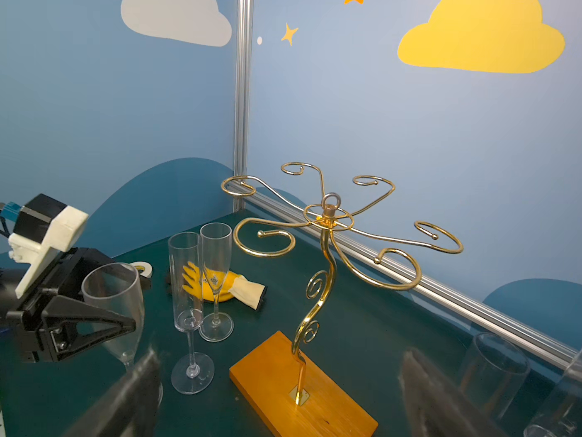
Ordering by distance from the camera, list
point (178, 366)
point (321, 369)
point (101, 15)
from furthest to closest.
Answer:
1. point (101, 15)
2. point (321, 369)
3. point (178, 366)

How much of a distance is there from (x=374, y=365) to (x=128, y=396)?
0.556 m

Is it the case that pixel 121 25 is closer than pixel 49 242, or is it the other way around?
pixel 49 242

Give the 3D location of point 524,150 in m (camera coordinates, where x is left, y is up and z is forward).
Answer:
(-0.399, 0.109, 0.505)

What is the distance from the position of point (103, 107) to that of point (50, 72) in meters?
0.111

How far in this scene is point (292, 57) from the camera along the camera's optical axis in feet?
2.478

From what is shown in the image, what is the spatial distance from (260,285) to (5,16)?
0.691m

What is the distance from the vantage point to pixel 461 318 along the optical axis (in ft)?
2.064

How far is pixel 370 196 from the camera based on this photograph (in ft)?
2.363

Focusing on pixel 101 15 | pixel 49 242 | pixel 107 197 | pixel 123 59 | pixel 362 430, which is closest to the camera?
pixel 49 242

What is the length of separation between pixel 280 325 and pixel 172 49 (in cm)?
69.8

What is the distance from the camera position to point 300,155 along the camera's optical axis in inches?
32.53

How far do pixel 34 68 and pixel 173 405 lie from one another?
25.63 inches

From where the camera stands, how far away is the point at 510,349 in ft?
0.983

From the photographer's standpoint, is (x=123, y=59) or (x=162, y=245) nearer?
(x=123, y=59)

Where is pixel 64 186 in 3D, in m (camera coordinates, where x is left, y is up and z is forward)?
(0.539, 0.072, 0.625)

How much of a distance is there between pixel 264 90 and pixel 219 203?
1.303 feet

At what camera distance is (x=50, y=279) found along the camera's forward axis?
0.271 metres

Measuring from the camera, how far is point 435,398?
80 millimetres

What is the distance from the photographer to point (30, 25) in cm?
49.5

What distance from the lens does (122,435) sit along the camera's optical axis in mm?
76

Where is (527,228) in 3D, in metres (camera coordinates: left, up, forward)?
(-0.425, -0.017, 0.534)

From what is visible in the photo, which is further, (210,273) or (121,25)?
(121,25)
